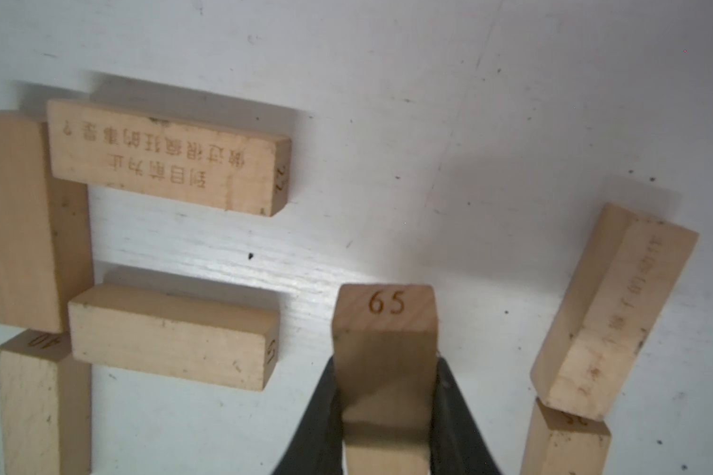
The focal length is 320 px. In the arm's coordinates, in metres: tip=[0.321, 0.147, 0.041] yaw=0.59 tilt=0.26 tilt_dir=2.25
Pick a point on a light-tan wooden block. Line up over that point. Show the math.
Light-tan wooden block: at (384, 320)
Spot straight below the gripper: (386, 376)
Error right in the image: about 0.000 m
Error up in the image: about 0.028 m
Image right, in the arm's axes = (cos(yaw), sin(yaw)) = (cos(0.59), sin(0.59)) = (0.831, 0.556)
Image up, in the arm's axes = (-sin(yaw), cos(yaw)) = (-0.556, 0.831)
Move = error right * image right + error up * image up = 0.000 * (0.831, 0.556) + 0.028 * (-0.556, 0.831) = (-0.016, 0.023) m
Target = tip + move = (0.321, 0.147) + (-0.016, 0.023) = (0.305, 0.170) m
Length of the move = sqrt((-0.016)^2 + 0.023^2) = 0.028 m
Lined up before moving (within 0.02 m)? 0.028 >= 0.02, so no
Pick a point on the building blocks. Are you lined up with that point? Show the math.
Building blocks: at (169, 158)
Spot straight below the gripper: (386, 376)
Error right in the image: about -0.071 m
Error up in the image: about 0.058 m
Image right, in the arm's axes = (cos(yaw), sin(yaw)) = (cos(0.59), sin(0.59)) = (0.831, 0.556)
Image up, in the arm's axes = (-sin(yaw), cos(yaw)) = (-0.556, 0.831)
Move = error right * image right + error up * image up = -0.071 * (0.831, 0.556) + 0.058 * (-0.556, 0.831) = (-0.091, 0.009) m
Target = tip + move = (0.321, 0.147) + (-0.091, 0.009) = (0.230, 0.156) m
Length of the move = sqrt((-0.091)^2 + 0.009^2) = 0.091 m
Lined up (within 0.02 m)? 0.091 >= 0.02, so no
